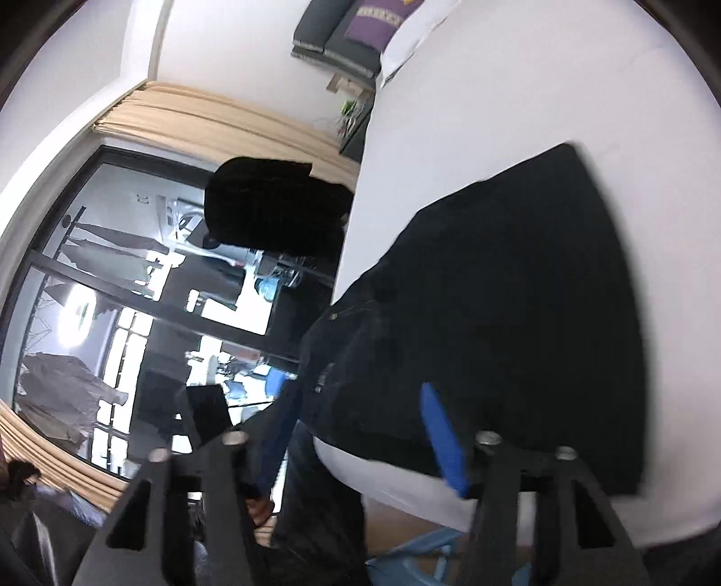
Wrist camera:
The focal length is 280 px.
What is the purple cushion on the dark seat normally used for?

Resting or leaning against for comfort

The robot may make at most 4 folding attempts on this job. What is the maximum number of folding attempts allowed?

4 attempts

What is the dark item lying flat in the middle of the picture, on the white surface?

A piece of black clothing

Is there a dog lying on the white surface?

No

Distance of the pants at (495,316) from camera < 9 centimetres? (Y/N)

N

